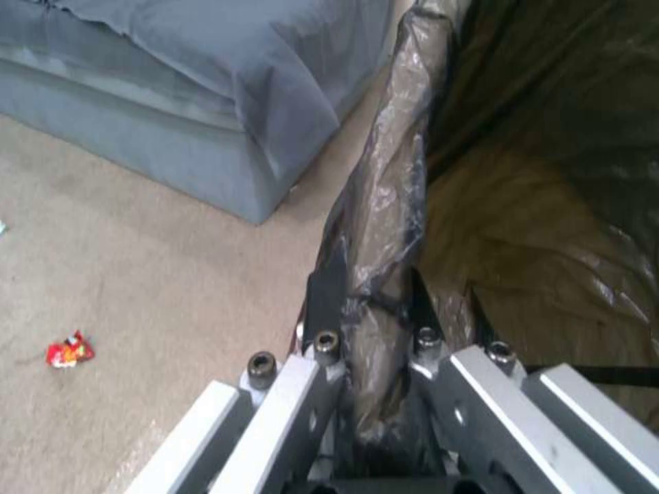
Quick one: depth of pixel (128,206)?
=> 28.2in
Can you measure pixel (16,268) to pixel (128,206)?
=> 7.9in
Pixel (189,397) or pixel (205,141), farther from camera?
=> Pixel (205,141)
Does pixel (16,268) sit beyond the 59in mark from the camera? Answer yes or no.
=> No
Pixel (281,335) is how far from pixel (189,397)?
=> 6.0in
